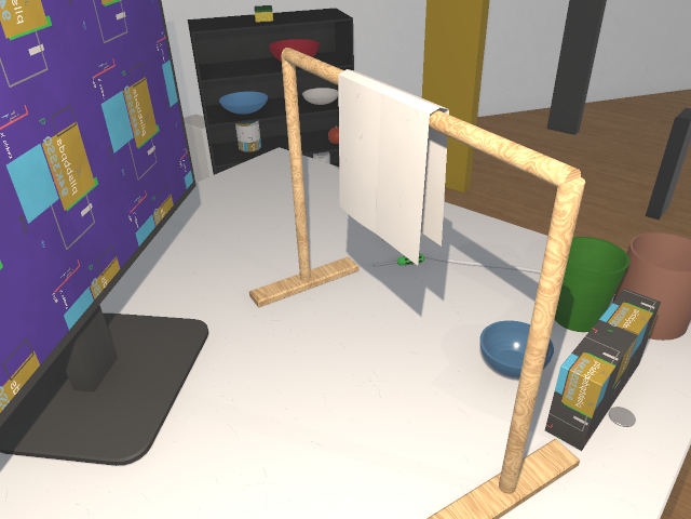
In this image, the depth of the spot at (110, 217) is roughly 0.622 meters.
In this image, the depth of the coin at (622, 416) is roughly 0.589 meters.
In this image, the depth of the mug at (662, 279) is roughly 0.646 meters.
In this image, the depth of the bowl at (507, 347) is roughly 0.676 meters.
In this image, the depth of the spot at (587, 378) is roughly 0.514 meters.
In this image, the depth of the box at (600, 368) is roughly 0.524 meters.
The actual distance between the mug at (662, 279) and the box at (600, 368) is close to 0.192 meters.
